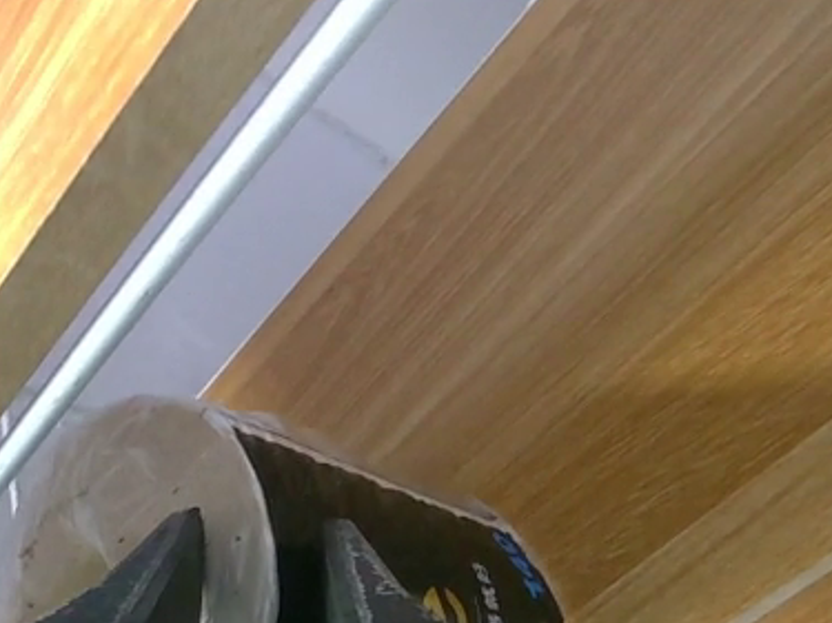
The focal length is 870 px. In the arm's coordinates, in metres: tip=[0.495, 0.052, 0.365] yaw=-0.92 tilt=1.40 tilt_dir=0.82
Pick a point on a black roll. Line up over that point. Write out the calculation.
Black roll: at (422, 564)
Going straight down, the gripper lands at: (262, 536)
Offset right in the image ≈ 0.005 m
Offset up in the image ≈ 0.003 m
Image right, in the arm's axes = (cos(yaw), sin(yaw)) = (cos(-0.92), sin(-0.92)) = (0.606, -0.796)
Image up, in the arm's axes = (-sin(yaw), cos(yaw)) = (0.796, 0.606)
Move = offset right · image right + offset up · image up = 0.005 · (0.606, -0.796) + 0.003 · (0.796, 0.606) = (0.005, -0.002) m
Goal = tip + move = (0.495, 0.052) + (0.005, -0.002) = (0.500, 0.050) m
Length of the move = √(0.005² + (-0.002)²) = 0.005 m
Lined up before moving (within 0.02 m)? 0.005 < 0.02, so yes
